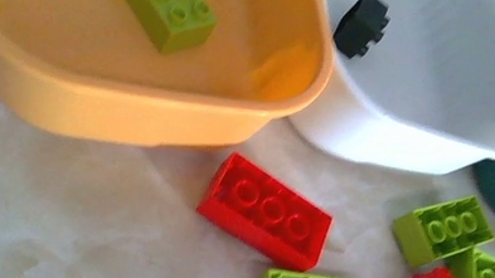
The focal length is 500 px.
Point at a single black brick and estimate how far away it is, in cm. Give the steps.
Pixel: (360, 23)
Endpoints: (346, 12), (378, 42)
Size in the image = √((378 − 346)² + (42 − 12)²) = 44 px
Real size ≈ 3.0 cm
Distance = focal length × real size ÷ size in the image = 500 × 3.0 ÷ 44 = 34.1 cm
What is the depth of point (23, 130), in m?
0.227
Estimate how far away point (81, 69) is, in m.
0.249
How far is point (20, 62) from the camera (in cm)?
16.7
